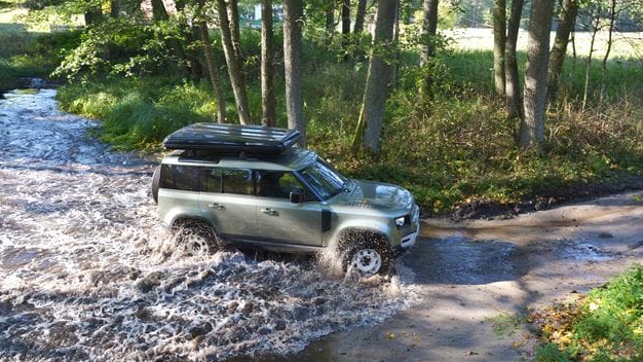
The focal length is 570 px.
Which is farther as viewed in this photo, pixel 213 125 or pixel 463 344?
pixel 213 125

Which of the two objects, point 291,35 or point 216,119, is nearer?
point 291,35

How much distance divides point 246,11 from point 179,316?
19.1 meters

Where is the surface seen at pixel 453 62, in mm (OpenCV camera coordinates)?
(4843, -4353, 20881)

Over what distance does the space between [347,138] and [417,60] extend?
8617mm

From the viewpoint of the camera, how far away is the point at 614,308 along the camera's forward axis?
23.3 ft

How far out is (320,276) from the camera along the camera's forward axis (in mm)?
9357

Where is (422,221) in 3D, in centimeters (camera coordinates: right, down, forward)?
(212, 85, 1194)

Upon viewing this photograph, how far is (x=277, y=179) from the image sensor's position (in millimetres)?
9479

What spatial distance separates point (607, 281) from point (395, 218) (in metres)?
3.50

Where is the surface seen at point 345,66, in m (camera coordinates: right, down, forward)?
(0.86, -4.10, 20.36)

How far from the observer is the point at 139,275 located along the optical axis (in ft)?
31.7

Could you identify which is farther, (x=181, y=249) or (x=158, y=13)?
(x=158, y=13)

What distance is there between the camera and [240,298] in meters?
8.83

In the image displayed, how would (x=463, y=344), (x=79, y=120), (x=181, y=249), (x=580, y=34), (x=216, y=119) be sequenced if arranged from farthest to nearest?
(x=580, y=34), (x=79, y=120), (x=216, y=119), (x=181, y=249), (x=463, y=344)

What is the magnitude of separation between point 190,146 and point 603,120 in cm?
1114

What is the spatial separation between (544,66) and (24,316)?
12010 mm

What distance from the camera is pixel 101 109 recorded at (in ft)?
72.4

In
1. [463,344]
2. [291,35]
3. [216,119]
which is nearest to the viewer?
[463,344]

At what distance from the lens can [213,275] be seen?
9.52m

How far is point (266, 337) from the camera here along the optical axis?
783 centimetres

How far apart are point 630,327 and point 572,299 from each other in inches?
70.6

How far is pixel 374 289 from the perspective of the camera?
895 cm
